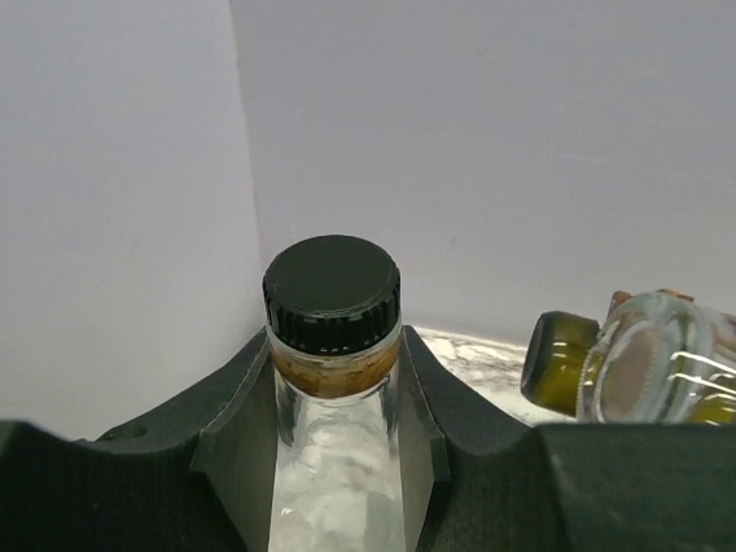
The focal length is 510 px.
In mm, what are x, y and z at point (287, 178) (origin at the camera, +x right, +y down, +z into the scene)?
(-84, -101, 523)

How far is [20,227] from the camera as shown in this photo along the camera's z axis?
24.2 cm

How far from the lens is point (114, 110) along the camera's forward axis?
29.4cm

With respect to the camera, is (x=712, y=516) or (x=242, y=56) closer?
(x=712, y=516)

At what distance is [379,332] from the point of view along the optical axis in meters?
0.106

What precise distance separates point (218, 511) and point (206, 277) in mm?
397

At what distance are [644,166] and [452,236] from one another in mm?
184

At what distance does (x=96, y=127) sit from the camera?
0.924 feet

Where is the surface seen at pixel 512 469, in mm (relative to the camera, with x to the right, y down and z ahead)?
(12, 16, 42)

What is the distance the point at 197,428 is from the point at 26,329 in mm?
235

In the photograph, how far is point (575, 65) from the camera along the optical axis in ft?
1.297

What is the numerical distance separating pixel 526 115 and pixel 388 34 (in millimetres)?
134

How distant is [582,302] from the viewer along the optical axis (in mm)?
543

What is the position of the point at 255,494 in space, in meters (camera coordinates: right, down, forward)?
(-0.023, 0.045, 0.104)

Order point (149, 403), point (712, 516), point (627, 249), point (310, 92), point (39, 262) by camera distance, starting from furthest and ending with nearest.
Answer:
point (627, 249)
point (310, 92)
point (149, 403)
point (39, 262)
point (712, 516)

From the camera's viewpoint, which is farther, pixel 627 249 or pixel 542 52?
pixel 627 249

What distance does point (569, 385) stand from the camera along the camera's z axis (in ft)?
1.203

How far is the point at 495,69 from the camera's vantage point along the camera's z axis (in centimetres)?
41.1

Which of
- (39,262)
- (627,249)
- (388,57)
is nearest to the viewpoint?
(39,262)

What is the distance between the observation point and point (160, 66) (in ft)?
1.081

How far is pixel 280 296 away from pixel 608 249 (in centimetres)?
46.5

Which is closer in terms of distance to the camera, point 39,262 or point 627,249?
point 39,262

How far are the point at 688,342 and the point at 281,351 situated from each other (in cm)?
21.0
